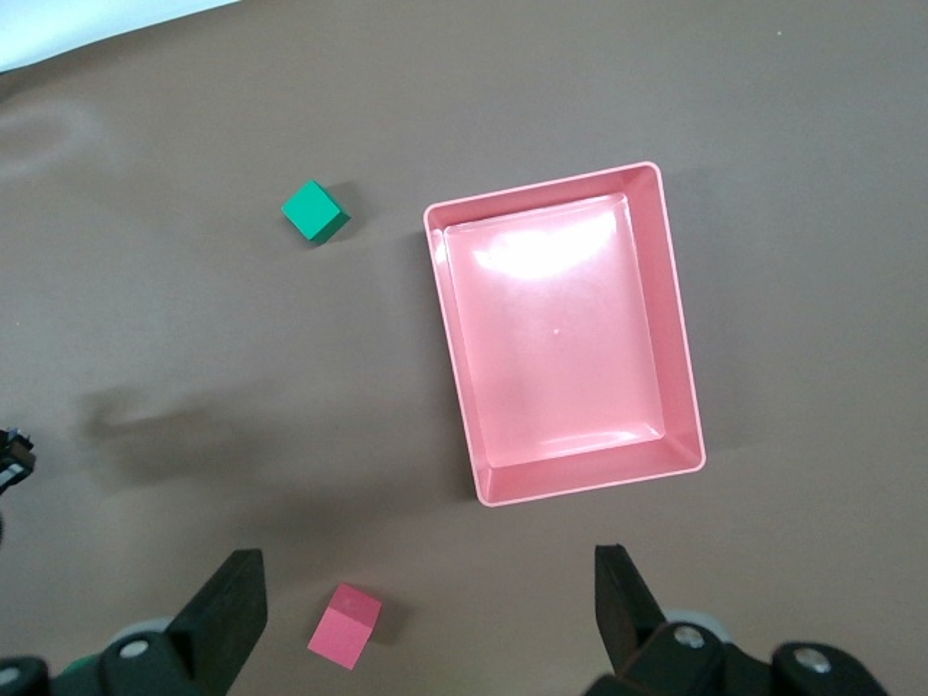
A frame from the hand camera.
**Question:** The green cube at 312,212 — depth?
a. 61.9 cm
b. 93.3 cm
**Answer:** a. 61.9 cm

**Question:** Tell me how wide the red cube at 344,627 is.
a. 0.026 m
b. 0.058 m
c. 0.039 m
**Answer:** b. 0.058 m

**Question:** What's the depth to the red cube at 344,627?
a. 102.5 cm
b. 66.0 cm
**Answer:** b. 66.0 cm

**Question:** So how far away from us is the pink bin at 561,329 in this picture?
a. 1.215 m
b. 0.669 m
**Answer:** b. 0.669 m

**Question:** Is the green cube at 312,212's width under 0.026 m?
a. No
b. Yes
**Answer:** a. No

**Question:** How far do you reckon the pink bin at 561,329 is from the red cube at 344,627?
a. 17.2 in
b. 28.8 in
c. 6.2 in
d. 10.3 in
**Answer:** a. 17.2 in

